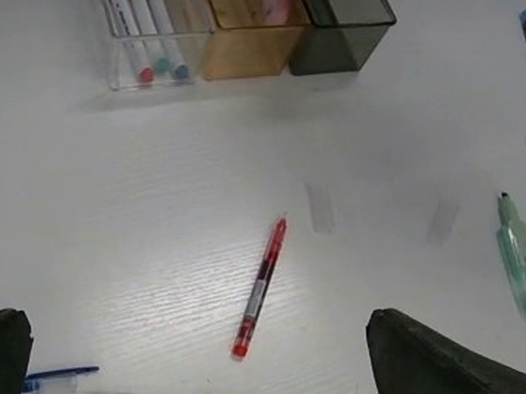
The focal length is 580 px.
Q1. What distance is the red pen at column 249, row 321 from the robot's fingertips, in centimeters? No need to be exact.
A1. 26

